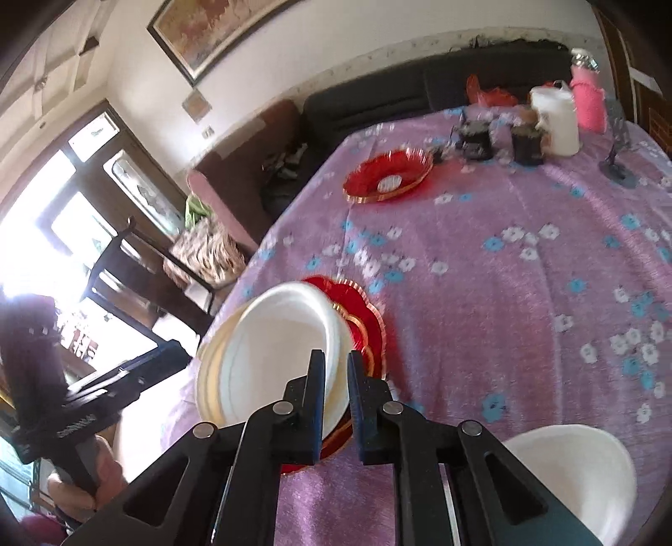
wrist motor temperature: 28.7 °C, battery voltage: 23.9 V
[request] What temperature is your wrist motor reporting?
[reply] Your wrist motor is reporting 28.7 °C.
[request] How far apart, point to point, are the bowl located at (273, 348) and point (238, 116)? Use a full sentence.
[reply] The real-world distance between the bowl located at (273, 348) and point (238, 116) is approximately 2351 millimeters.
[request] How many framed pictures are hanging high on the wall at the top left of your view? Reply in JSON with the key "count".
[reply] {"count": 1}
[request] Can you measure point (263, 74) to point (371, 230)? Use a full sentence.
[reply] The real-world distance between point (263, 74) and point (371, 230) is approximately 1947 millimeters.
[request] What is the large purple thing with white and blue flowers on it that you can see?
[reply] It is a tablecloth.
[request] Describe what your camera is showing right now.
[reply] Your black gripper is over a table with a purple floral cloth that holds white bowls, red dishes and some containers, with a dark sofa, a chair and a bright doorway behind it.
